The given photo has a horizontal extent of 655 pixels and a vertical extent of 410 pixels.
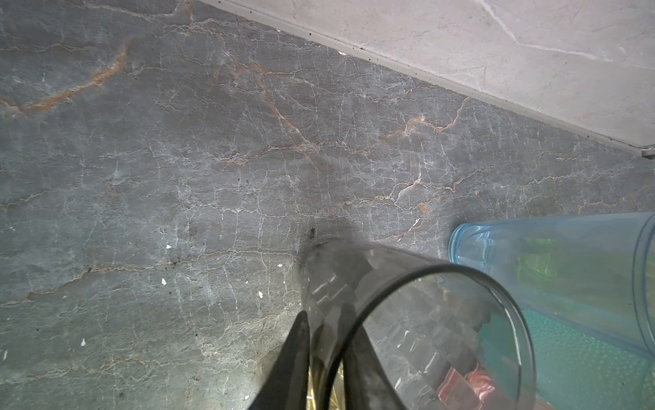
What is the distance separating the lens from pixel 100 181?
6.60 inches

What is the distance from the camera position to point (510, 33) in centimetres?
22.4

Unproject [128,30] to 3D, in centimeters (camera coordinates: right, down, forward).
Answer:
(-15.6, -12.0, 18.0)

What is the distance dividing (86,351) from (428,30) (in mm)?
376

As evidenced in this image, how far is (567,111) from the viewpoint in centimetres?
33.0

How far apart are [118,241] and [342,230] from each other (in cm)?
17.5

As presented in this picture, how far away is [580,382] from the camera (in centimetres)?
18.3

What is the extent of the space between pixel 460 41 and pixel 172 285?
339 millimetres

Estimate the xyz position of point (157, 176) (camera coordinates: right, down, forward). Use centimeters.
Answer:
(-13.2, -1.3, 17.8)

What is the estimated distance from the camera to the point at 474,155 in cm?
27.6

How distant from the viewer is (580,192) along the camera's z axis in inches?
13.08

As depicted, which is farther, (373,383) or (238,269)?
(238,269)

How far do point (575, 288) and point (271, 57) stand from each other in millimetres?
283

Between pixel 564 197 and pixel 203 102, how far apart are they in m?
0.46

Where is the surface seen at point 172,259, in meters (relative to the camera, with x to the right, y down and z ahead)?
(-0.120, 0.047, 0.177)

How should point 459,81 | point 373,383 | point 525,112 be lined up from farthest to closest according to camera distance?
point 525,112 > point 459,81 > point 373,383

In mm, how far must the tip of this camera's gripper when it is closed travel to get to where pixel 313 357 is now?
12

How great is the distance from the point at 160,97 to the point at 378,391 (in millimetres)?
226

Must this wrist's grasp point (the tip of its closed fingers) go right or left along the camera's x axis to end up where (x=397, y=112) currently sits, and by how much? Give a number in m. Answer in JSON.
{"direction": "right", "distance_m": 0.076}

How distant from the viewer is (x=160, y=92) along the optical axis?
183 mm

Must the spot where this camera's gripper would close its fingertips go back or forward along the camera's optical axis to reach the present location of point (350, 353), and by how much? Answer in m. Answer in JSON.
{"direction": "back", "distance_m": 0.021}

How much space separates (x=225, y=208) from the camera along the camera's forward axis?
19.1 cm

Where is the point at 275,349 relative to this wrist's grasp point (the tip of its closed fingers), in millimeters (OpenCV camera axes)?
(-43, 72, 100)

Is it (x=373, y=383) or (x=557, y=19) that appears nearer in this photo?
(x=373, y=383)

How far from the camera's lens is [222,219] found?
0.19 metres

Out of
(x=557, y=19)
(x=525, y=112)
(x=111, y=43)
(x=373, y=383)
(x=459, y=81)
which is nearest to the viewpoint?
(x=373, y=383)

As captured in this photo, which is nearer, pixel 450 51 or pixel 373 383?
pixel 373 383
